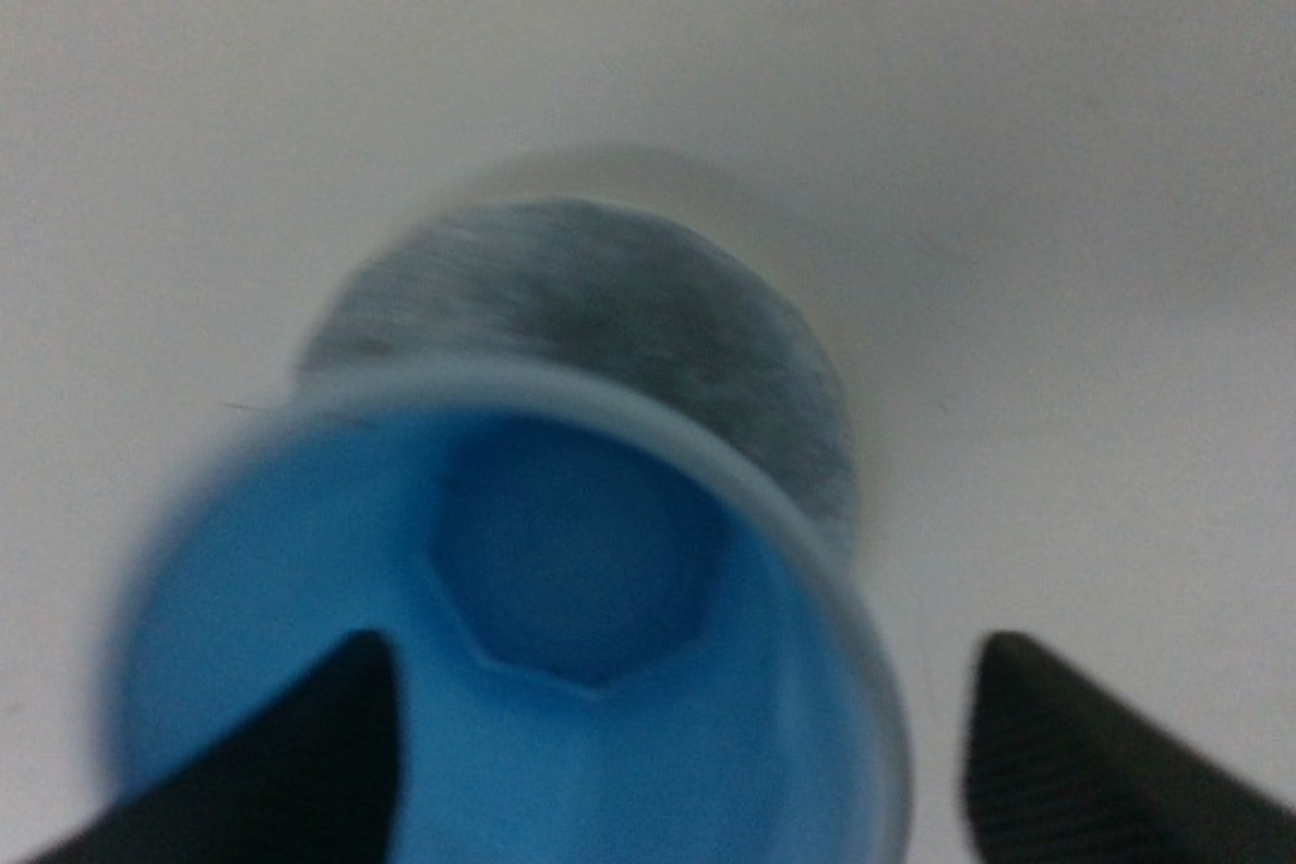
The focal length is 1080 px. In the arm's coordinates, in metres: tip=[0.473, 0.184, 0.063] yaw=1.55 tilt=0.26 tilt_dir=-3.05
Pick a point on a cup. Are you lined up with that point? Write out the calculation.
Cup: at (572, 577)
Where the gripper would land: (665, 619)
Error right in the image ≈ -0.015 m
Error up in the image ≈ 0.007 m
Image right, in the arm's axes = (cos(yaw), sin(yaw)) = (cos(1.55), sin(1.55)) = (0.021, 1.000)
Image up, in the arm's axes = (-sin(yaw), cos(yaw)) = (-1.000, 0.021)
Move = error right × image right + error up × image up = -0.015 × (0.021, 1.000) + 0.007 × (-1.000, 0.021) = (-0.007, -0.015) m
Goal = tip + move = (0.473, 0.184) + (-0.007, -0.015) = (0.466, 0.169) m
Distance to move = √((-0.007)² + (-0.015)²) = 0.017 m
Lined up (within 0.02 m)? 0.017 < 0.02, so yes
